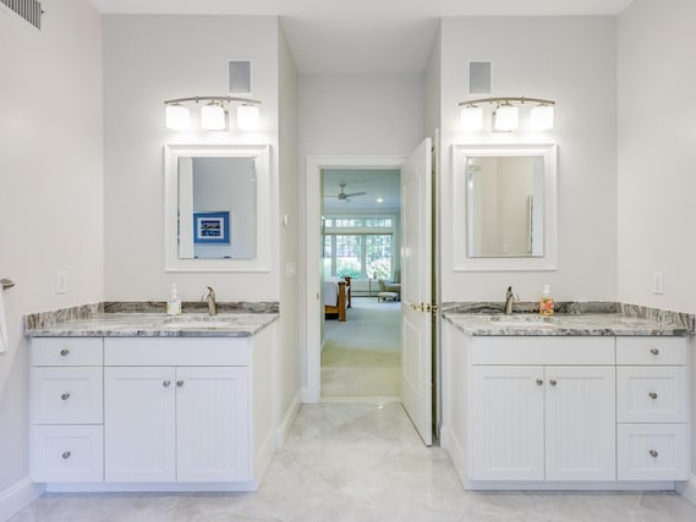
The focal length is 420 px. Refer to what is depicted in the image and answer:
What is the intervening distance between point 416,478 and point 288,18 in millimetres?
2956

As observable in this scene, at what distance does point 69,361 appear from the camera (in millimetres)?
2173

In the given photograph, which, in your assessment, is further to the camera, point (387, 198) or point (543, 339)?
point (387, 198)

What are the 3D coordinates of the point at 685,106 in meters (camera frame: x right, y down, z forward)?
(1.74, -0.79, 2.10)

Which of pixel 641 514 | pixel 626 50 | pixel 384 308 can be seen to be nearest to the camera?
pixel 641 514

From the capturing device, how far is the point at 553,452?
211cm

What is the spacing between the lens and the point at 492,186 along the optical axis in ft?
8.87

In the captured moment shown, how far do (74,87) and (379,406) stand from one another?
306cm

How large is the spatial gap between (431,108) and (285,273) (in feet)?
5.41

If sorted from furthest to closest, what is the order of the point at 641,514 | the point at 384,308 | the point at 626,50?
the point at 384,308, the point at 626,50, the point at 641,514

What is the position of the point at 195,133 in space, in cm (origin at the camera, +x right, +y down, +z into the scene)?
(-99, -82, 277)

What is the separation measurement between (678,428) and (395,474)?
4.88 feet

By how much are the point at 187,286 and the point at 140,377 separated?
73 centimetres

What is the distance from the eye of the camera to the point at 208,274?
2767 mm

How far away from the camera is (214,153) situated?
2.76m

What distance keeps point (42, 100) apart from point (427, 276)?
7.75ft

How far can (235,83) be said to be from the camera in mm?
2748

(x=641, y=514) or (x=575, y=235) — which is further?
(x=575, y=235)

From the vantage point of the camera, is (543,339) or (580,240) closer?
(543,339)

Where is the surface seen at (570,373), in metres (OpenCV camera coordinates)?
(1.14, 0.58, 2.11)

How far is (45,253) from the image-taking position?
2288 millimetres

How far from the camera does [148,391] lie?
2165 mm

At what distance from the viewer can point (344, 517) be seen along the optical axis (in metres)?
2.01
